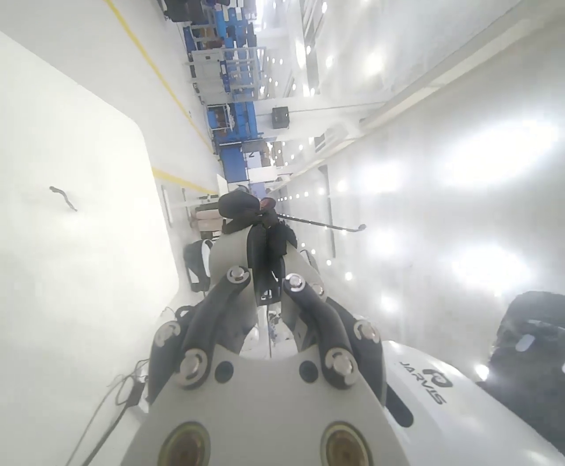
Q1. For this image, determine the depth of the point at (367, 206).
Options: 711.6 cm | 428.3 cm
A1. 711.6 cm

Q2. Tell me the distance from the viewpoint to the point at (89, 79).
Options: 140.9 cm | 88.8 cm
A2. 140.9 cm

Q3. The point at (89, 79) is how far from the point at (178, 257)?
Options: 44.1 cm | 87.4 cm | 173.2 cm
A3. 173.2 cm

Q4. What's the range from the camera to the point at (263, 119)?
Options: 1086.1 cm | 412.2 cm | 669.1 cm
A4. 669.1 cm

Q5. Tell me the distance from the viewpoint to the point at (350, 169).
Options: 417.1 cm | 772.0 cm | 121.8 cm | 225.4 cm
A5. 772.0 cm

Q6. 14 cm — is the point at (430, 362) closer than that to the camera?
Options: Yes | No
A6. No

